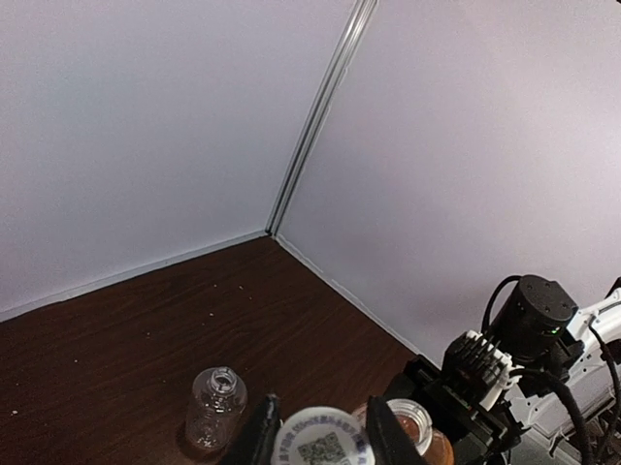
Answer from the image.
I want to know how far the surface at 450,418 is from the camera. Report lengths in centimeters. Around 19.6cm.
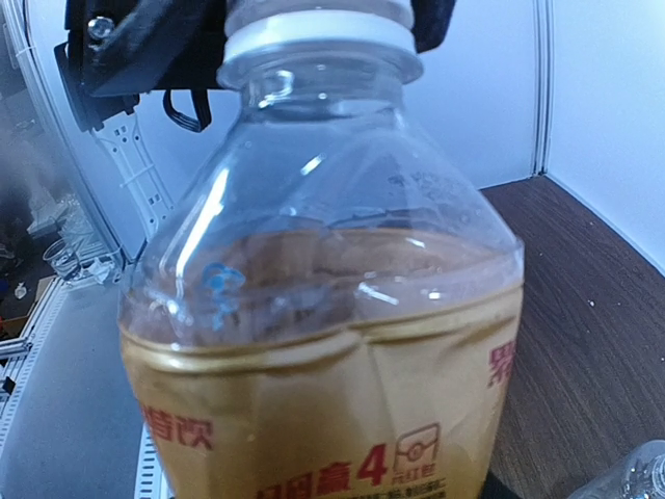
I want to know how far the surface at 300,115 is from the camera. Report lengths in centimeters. Around 6.0cm.
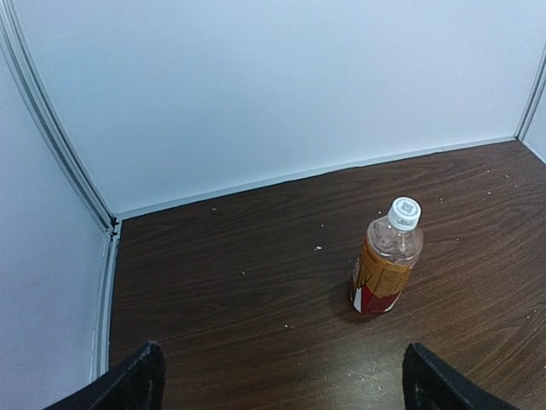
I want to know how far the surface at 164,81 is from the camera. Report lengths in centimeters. Around 42.5cm.
